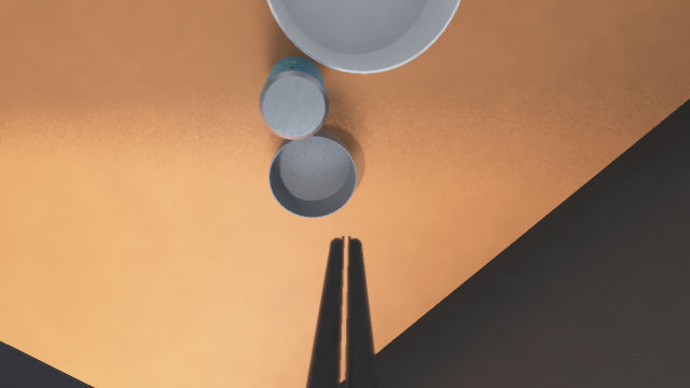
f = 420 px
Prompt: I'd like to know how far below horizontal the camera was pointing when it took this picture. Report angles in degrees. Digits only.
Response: 65

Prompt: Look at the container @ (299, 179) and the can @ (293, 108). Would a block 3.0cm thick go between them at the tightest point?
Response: Nope

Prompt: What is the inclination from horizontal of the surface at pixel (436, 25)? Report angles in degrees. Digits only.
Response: 87

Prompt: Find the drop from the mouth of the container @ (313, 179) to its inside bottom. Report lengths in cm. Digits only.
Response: 4.3

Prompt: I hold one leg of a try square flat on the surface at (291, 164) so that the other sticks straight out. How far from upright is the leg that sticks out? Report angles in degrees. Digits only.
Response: 0

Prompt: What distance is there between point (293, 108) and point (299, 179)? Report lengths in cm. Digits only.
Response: 17.0

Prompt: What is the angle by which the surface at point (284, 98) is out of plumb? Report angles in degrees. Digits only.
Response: 90

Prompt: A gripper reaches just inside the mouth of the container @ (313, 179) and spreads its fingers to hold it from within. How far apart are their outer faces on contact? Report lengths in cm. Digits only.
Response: 10.4

